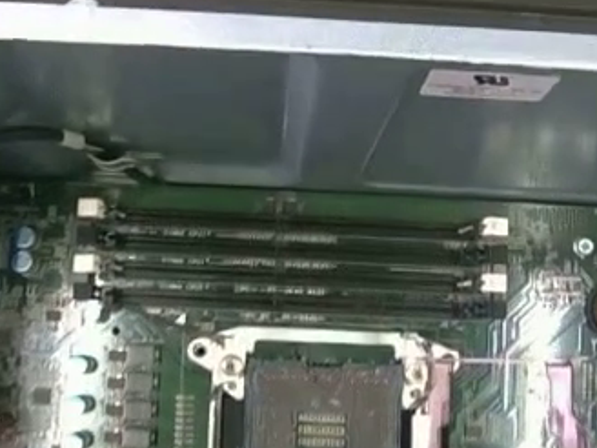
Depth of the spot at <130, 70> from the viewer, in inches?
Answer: 6.6 inches
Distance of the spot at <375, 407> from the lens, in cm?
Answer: 26.6 centimeters
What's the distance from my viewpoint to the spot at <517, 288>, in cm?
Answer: 27.9 centimeters
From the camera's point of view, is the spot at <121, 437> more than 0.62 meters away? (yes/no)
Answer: No
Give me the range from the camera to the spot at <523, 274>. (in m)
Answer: 0.281 meters
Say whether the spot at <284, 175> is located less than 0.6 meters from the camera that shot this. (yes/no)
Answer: Yes
